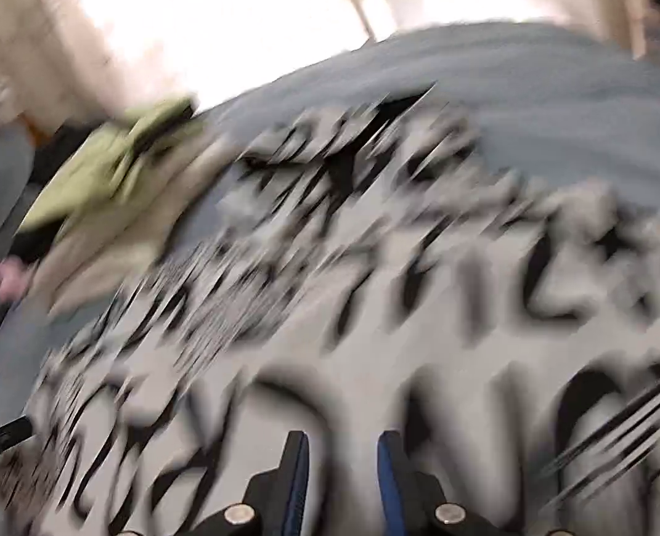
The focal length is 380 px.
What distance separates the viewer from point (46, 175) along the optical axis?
1047 mm

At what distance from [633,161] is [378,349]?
0.29m

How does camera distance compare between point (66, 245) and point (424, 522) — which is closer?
point (424, 522)

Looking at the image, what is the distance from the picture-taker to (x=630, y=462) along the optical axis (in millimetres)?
104

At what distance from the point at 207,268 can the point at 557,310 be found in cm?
28.3

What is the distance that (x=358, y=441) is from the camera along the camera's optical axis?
15.0 centimetres

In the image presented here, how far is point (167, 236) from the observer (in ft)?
1.44

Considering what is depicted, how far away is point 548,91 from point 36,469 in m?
0.73

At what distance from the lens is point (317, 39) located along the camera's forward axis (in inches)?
42.17

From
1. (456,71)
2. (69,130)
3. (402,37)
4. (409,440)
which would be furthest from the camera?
(69,130)

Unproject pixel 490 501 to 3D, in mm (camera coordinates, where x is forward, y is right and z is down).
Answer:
(117, 64, 89)

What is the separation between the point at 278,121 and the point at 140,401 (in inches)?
21.73

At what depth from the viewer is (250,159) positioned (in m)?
0.42

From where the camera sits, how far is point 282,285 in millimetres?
267

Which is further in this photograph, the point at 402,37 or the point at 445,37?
the point at 402,37

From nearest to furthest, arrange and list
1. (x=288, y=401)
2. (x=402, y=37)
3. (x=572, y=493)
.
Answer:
(x=572, y=493) < (x=288, y=401) < (x=402, y=37)

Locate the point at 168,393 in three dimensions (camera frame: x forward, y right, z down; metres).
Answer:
(0.224, -0.108, 0.079)

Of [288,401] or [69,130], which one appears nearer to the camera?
[288,401]

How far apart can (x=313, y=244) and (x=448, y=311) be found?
0.445ft

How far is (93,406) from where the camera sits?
262 millimetres

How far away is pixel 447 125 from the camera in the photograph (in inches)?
12.57

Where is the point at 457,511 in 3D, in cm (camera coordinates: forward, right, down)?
(6.8, 2.9, 5.3)

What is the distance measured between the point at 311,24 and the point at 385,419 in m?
1.24
